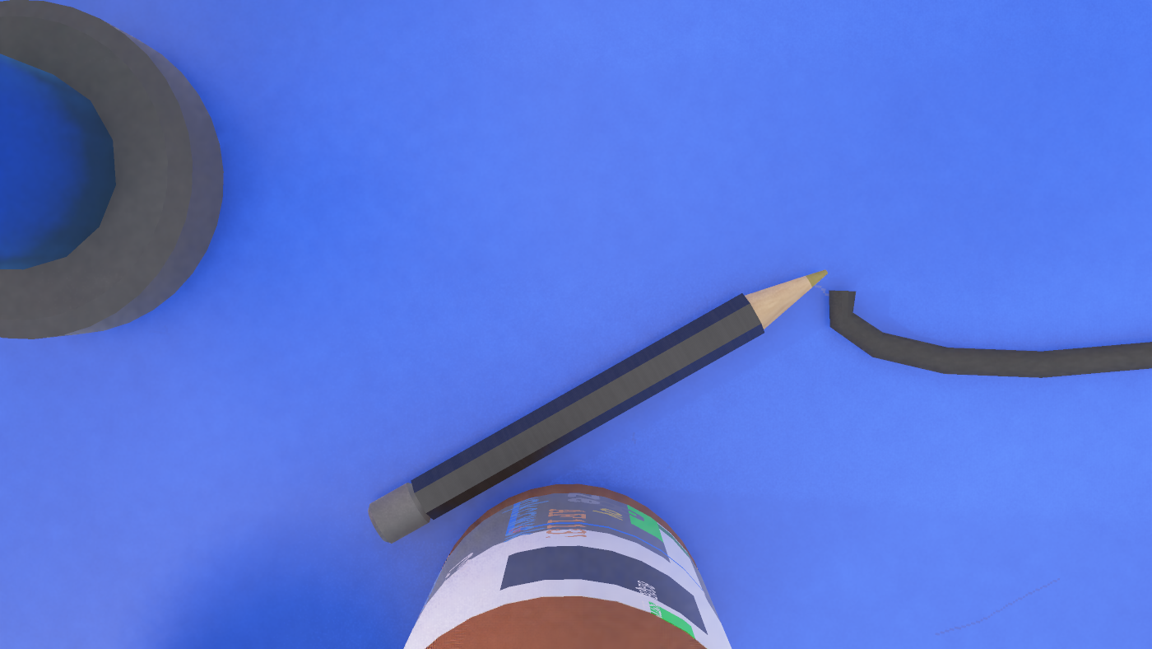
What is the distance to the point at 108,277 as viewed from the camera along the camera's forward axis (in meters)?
0.305

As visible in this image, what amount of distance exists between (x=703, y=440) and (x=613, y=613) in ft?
0.431

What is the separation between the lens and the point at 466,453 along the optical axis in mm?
334

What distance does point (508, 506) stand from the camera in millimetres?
325

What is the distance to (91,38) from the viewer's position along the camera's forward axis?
0.303m

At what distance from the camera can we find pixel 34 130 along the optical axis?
26.0 centimetres

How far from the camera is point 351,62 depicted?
1.110ft

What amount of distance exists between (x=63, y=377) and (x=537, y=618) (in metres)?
0.176

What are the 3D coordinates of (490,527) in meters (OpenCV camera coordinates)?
(-0.018, 0.042, 0.308)

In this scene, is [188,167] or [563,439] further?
[563,439]

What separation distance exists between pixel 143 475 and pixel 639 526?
0.118m

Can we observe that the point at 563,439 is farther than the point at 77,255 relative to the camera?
Yes

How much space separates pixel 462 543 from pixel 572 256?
7.0 cm

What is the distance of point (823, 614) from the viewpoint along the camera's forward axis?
1.122 ft

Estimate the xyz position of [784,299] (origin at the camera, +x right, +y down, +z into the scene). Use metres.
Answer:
(0.046, -0.006, 0.332)

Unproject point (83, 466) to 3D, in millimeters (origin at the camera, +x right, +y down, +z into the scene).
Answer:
(-112, 32, 341)

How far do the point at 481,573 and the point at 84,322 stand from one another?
109mm

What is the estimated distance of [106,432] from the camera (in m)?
0.341

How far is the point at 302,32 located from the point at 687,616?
171mm

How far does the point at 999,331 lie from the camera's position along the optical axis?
34.0 centimetres
